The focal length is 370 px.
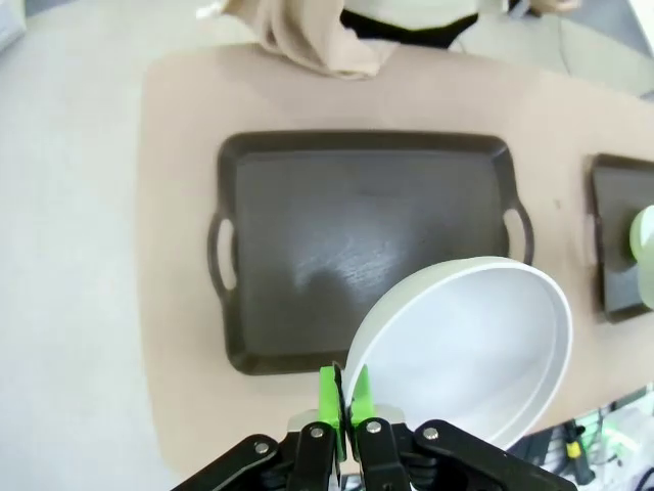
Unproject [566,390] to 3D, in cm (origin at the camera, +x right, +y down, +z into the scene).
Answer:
(45.8, 25.4, 55.1)

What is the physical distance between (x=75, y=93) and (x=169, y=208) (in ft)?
3.438

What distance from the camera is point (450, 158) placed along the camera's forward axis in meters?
0.505

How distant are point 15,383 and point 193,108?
1225mm

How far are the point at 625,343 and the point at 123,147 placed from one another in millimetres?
1505

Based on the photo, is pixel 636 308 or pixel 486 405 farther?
pixel 636 308

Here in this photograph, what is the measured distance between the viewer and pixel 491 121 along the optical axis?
53.1 centimetres

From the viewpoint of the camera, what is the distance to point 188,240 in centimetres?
43.3

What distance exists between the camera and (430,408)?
0.584 ft

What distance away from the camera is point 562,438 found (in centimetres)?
62.0

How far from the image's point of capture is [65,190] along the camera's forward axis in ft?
3.353

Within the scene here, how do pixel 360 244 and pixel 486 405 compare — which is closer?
pixel 486 405

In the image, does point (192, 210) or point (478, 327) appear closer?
point (478, 327)

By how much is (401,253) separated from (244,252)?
0.667 ft

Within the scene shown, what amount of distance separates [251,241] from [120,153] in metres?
0.902

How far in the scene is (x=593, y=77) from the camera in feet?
4.793

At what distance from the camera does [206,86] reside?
1.451ft

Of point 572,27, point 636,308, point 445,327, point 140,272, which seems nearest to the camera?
point 445,327

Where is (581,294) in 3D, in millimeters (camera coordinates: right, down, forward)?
(479, 74, 559)

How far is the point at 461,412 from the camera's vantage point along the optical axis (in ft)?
0.588

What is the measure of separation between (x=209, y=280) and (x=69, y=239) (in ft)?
2.956

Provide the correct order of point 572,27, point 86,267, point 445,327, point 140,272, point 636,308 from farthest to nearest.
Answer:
point 572,27 → point 86,267 → point 636,308 → point 140,272 → point 445,327

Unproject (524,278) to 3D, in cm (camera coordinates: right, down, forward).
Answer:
(9.3, 1.2, 15.2)
